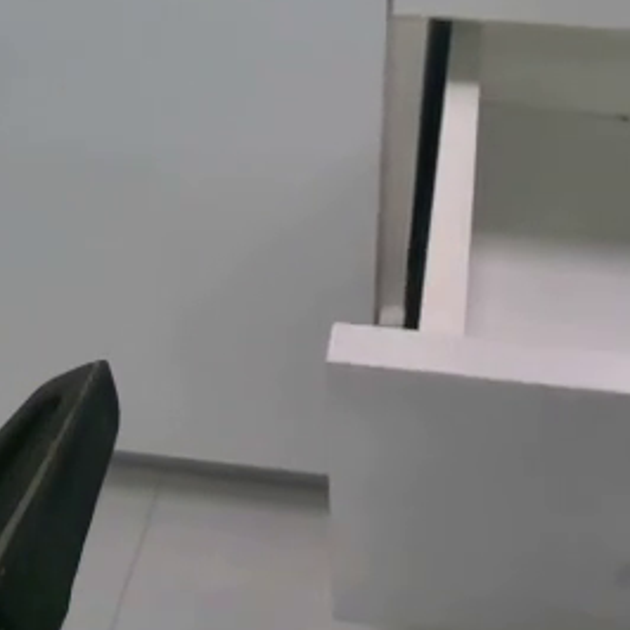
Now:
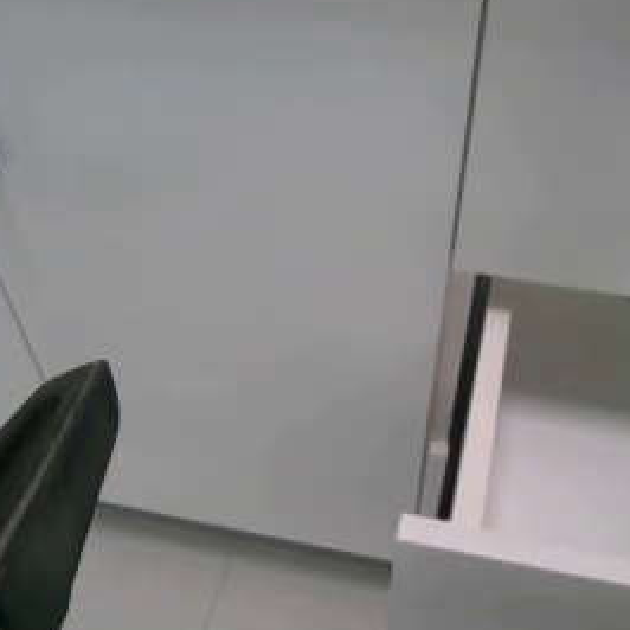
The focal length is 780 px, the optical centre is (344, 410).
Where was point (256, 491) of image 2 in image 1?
[172, 398]
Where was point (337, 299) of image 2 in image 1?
[234, 87]
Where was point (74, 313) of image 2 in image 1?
out of view
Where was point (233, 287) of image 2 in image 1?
[87, 85]
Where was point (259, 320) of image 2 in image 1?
[132, 137]
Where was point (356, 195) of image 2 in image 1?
out of view
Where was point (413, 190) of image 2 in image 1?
out of view
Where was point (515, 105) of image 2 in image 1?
out of view
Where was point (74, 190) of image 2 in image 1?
out of view
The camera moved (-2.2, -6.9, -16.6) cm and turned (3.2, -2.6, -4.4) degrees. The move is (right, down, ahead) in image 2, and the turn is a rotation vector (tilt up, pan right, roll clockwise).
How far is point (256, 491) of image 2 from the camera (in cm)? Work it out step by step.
Match in image 1: (172, 398)
Lens distortion: small
With the camera's turn undone = (172, 398) rotated by (-3.2, 2.6, 4.4) degrees = (208, 430)
Parallax in y = 430 − 491 = -61 px
Pixels from centre = 430 − 410 = 20 px
Depth = (focal length × move down − pixels from centre × move ahead) / parallax = (780 × (-6.9) − 20 × (-16.6)) / (-61) = (-5382 − (-332)) / (-61) = -5050 / (-61) = 82.8 cm
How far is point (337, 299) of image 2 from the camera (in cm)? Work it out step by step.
Match in image 1: (234, 87)
Lens distortion: small
With the camera's turn undone = (234, 87) rotated by (-3.2, 2.6, 4.4) degrees = (295, 132)
Parallax in y = 132 − 299 = -167 px
Pixels from centre = 132 − 410 = -278 px
Depth = (focal length × move down − pixels from centre × move ahead) / parallax = (780 × (-6.9) − (-278) × (-16.6)) / (-167) = (-5382 − 4614.8) / (-167) = -9996.8 / (-167) = 59.9 cm
